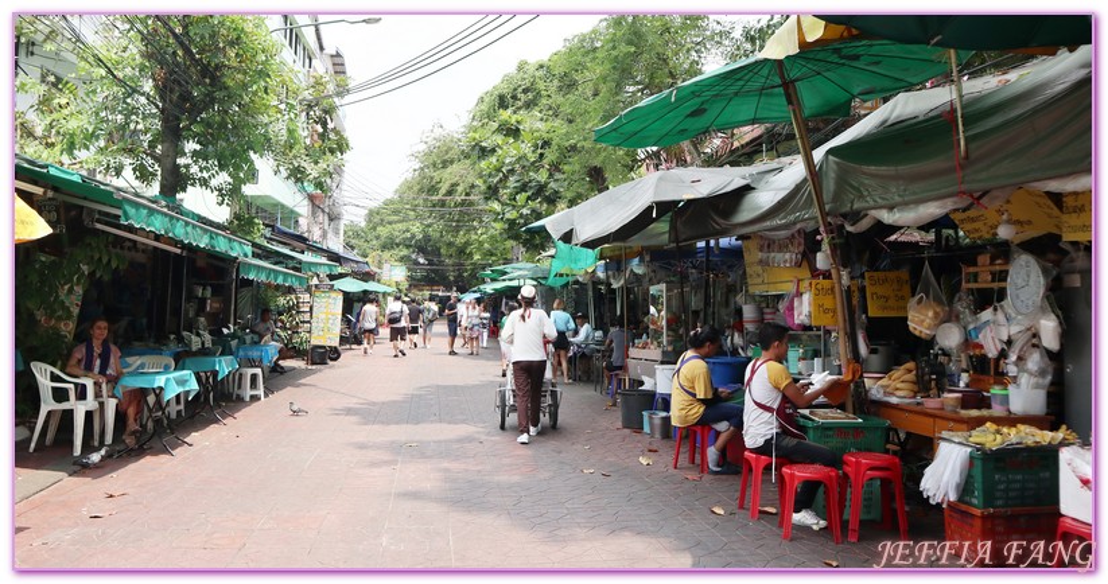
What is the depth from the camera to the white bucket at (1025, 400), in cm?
528.9
